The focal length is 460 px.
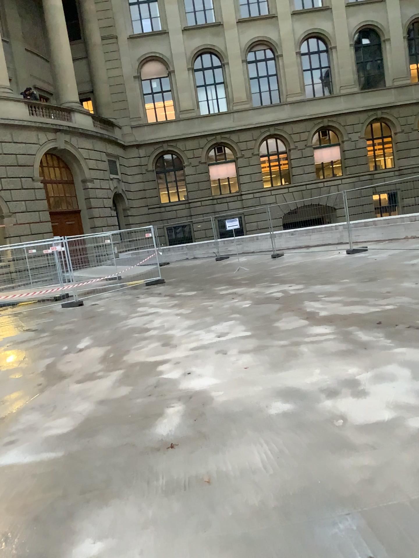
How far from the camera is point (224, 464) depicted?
284 centimetres

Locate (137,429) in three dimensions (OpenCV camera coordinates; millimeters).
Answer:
(-551, 1216, 3592)

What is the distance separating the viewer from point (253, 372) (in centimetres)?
455

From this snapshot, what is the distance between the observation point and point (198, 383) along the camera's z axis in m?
4.47

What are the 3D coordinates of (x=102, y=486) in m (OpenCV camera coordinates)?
(-0.64, 1.29, 2.81)

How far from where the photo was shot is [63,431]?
3.75 m

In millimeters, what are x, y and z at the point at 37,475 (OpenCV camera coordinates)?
(-1138, 1344, 3074)

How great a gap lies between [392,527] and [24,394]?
3.96 metres

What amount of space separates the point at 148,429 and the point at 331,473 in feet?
4.99

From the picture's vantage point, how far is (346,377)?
13.1ft

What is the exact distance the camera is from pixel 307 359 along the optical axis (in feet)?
15.3

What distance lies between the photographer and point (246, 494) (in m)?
2.48

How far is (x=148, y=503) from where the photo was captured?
2551 millimetres

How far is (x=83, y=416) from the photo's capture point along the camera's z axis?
13.2ft

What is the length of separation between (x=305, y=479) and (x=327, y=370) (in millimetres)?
1800

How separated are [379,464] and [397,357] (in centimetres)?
187
